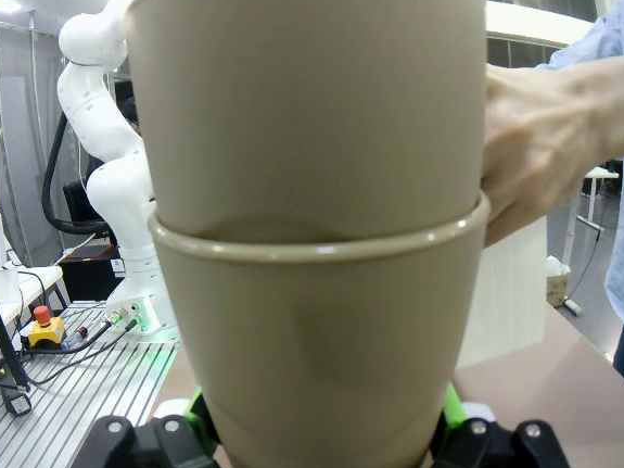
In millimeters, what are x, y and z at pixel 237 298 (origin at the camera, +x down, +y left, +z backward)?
(11, 12, -63)

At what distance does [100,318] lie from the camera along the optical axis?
901 millimetres

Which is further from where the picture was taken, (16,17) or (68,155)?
(68,155)

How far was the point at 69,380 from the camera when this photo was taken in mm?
657

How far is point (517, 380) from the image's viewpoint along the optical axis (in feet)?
1.367

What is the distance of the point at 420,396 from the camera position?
7.8 centimetres

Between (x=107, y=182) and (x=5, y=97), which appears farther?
(x=5, y=97)

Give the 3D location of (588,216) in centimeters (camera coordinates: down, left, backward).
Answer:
(-24.3, -344.5, -396.2)

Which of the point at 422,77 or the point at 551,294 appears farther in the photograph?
the point at 551,294

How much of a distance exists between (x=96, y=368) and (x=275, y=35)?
854 millimetres

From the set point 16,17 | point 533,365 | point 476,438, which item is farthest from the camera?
point 16,17

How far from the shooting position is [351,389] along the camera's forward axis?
0.069 m

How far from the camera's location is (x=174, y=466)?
0.245 feet

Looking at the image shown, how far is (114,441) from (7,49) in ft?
14.772

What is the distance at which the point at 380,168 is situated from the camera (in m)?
0.056

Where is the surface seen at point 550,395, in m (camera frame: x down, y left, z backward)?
(0.191, -0.290, -0.377)

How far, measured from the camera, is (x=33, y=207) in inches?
138.45

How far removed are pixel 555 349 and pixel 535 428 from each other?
0.489 m

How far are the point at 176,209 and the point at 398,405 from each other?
0.059m

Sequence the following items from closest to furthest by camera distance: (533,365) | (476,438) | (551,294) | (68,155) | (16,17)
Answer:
(476,438) < (533,365) < (551,294) < (16,17) < (68,155)

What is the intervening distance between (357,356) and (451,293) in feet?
0.070

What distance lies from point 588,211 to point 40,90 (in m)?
6.687

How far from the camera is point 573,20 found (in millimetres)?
4621
